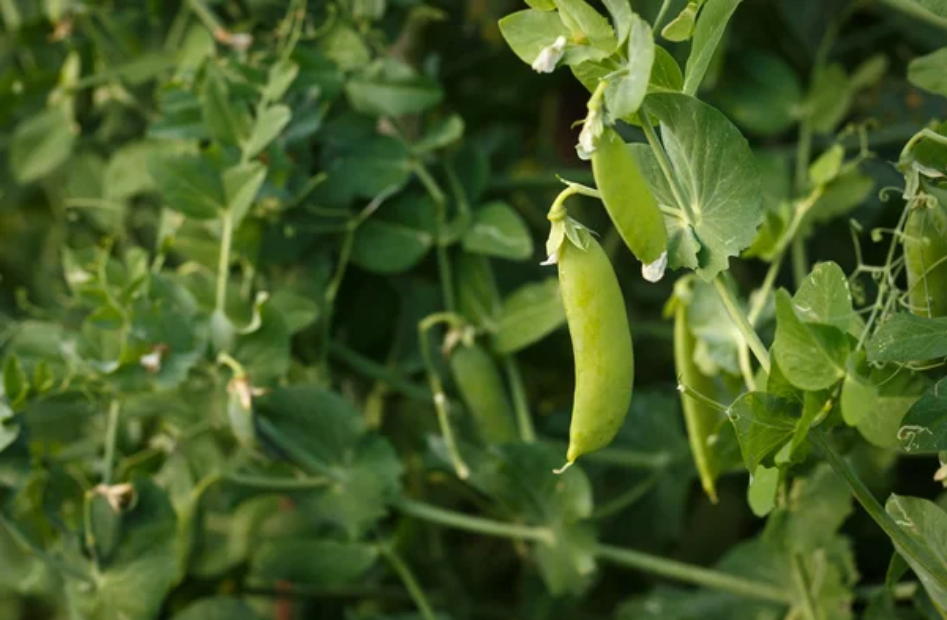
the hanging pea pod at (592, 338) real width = 0.017 meters
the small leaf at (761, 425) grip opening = 0.023 meters
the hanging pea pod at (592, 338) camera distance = 0.506 meters
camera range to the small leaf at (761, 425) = 0.505 meters
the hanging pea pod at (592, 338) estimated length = 0.074 meters
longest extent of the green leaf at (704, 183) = 0.054 meters
